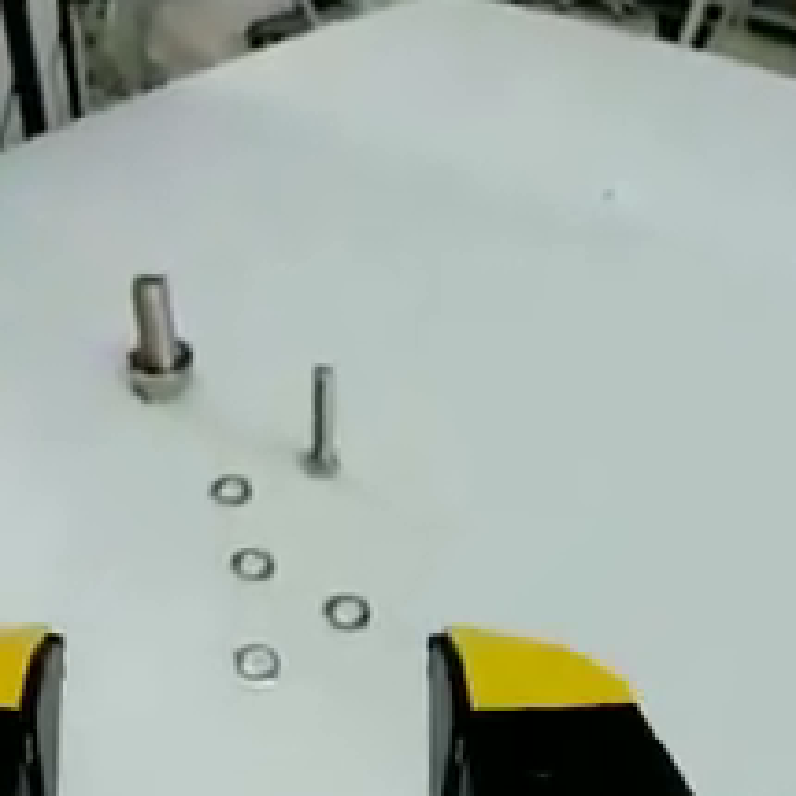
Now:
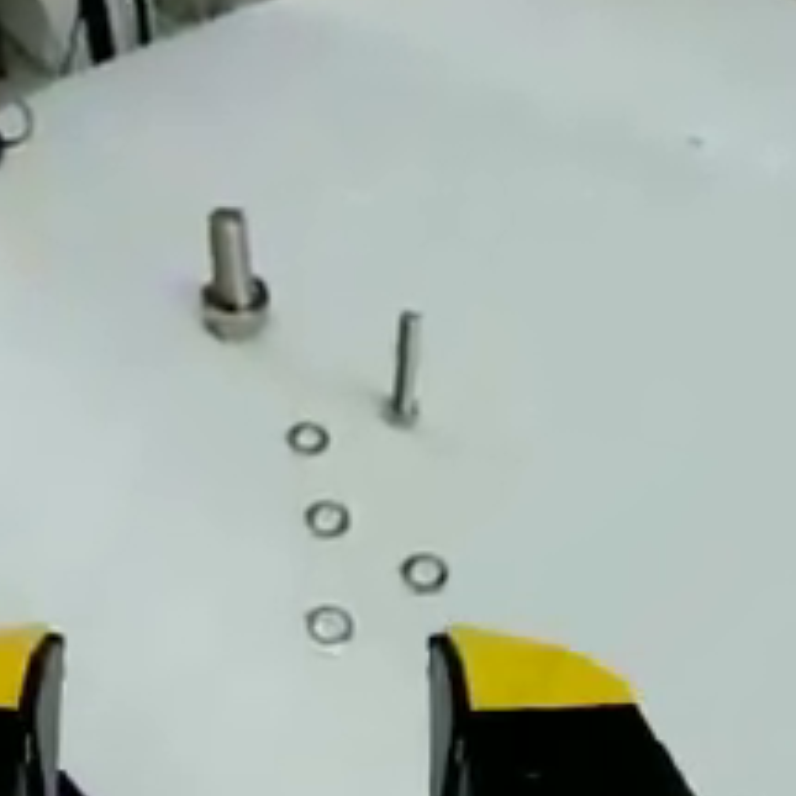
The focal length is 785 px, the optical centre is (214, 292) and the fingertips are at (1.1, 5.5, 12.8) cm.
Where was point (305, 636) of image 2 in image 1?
[234, 674]
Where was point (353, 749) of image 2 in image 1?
[287, 777]
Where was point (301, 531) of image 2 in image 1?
[227, 576]
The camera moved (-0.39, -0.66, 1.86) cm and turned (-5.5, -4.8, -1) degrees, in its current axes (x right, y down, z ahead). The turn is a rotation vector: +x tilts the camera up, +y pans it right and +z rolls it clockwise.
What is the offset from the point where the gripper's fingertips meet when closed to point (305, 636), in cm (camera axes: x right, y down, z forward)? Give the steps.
Match in image 1: (234, 674)
Lens distortion: too large to triangulate
Depth ~ 26.4 cm
Right of the camera ~ 3.3 cm
Down from the camera ~ 12.5 cm
Offset = (right, down, depth) - fingertips = (3.3, 12.5, 26.4) - (1.1, 5.5, 12.8) = (2.2, 7.0, 13.6) cm
Would the fingertips close on that exact spot? no
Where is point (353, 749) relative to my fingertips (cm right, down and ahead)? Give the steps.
Match in image 1: (287, 777)
Lens distortion: too large to triangulate
Depth ~ 22.7 cm
Right of the camera ~ 4.6 cm
Down from the camera ~ 15.3 cm
Offset = (right, down, depth) - fingertips = (4.6, 15.3, 22.7) - (1.1, 5.5, 12.8) = (3.5, 9.8, 9.9) cm
Would the fingertips close on that exact spot? no
